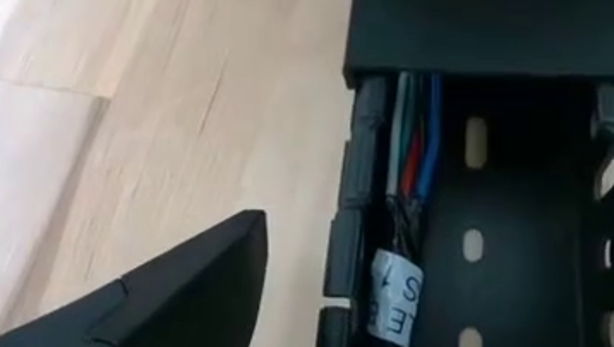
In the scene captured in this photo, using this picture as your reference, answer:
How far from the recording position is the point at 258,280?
10.5cm

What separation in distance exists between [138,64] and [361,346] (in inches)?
4.15

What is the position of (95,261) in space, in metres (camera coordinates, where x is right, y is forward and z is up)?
(-0.049, 0.143, -0.021)

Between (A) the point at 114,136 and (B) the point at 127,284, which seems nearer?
(B) the point at 127,284

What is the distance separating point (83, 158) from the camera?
15.3 cm

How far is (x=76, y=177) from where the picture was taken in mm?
152

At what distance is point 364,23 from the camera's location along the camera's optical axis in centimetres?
9.4

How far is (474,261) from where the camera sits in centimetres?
11.5

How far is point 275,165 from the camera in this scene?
5.51 inches

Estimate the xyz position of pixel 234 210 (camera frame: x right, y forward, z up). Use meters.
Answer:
(-0.017, 0.139, -0.009)

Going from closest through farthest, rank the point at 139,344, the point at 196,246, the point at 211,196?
1. the point at 139,344
2. the point at 196,246
3. the point at 211,196

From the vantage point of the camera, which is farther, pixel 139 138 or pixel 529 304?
pixel 139 138

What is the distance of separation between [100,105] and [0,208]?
35 mm

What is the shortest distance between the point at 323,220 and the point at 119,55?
7.6cm

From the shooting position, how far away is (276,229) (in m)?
0.14

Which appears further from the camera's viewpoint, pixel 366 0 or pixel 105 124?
pixel 105 124

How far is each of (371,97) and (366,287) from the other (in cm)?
3.1

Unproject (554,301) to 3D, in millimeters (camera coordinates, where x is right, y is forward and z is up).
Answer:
(50, 107, -26)

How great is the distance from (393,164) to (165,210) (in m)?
0.07

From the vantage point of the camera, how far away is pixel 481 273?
0.372 feet

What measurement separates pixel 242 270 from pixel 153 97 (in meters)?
0.07

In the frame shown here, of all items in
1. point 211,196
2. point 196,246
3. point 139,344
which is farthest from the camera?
point 211,196

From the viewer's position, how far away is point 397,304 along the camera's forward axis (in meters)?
0.09
